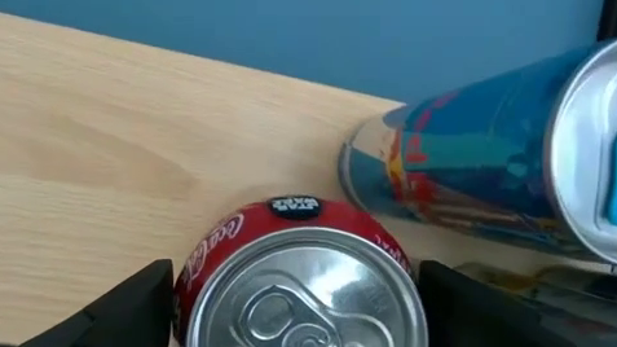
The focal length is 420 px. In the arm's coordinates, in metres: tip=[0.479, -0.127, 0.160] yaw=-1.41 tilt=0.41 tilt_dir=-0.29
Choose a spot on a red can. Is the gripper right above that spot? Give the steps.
Red can: pixel (300, 334)
Going straight down, the gripper lands at: (301, 281)
Error right in the picture ≈ -0.006 m
Error up in the picture ≈ -0.007 m
Picture right, in the arm's axes = (cos(yaw), sin(yaw)) = (cos(-1.41), sin(-1.41)) = (0.160, -0.987)
Picture up, in the arm's axes = (-sin(yaw), cos(yaw)) = (0.987, 0.160)
Move = error right × picture right + error up × picture up = -0.006 × (0.160, -0.987) + (-0.007) × (0.987, 0.160) = (-0.008, 0.005) m
New position = tip + move = (0.479, -0.127) + (-0.008, 0.005) = (0.471, -0.122) m
Length of the move = √((-0.008)² + 0.005²) = 0.009 m
Lined up (within 0.02 m)? 0.009 < 0.02, so yes
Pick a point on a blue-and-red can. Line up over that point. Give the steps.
Blue-and-red can: pixel (519, 162)
Going straight down, the gripper lands at: (301, 281)
Error right in the picture ≈ 0.046 m
Error up in the picture ≈ 0.030 m
Picture right, in the arm's axes = (cos(yaw), sin(yaw)) = (cos(-1.41), sin(-1.41)) = (0.160, -0.987)
Picture up, in the arm's axes = (-sin(yaw), cos(yaw)) = (0.987, 0.160)
Move = error right × picture right + error up × picture up = 0.046 × (0.160, -0.987) + 0.030 × (0.987, 0.160) = (0.037, -0.041) m
New position = tip + move = (0.479, -0.127) + (0.037, -0.041) = (0.516, -0.168) m
Length of the move = √(0.037² + (-0.041)²) = 0.055 m
Lined up before moving (within 0.02 m)? 0.055 ≥ 0.02, so no
